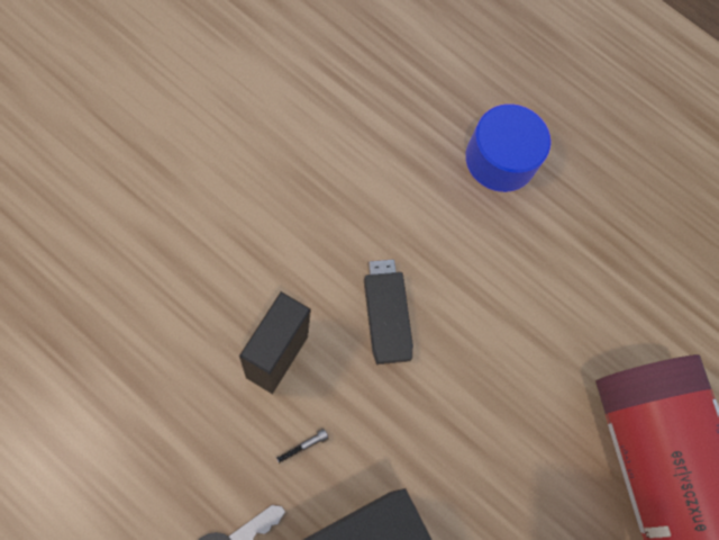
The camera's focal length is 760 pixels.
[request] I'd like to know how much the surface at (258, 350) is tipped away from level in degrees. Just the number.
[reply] 0
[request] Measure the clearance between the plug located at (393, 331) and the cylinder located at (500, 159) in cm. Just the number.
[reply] 6.1
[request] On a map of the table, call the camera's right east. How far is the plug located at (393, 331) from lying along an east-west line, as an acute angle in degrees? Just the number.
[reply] 83
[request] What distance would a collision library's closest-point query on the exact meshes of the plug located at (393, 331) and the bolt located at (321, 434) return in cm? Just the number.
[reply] 3.7
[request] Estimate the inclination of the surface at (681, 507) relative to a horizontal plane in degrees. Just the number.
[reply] 37
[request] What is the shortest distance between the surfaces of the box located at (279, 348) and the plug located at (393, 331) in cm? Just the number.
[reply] 2.8
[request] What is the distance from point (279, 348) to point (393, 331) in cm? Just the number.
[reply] 6.8
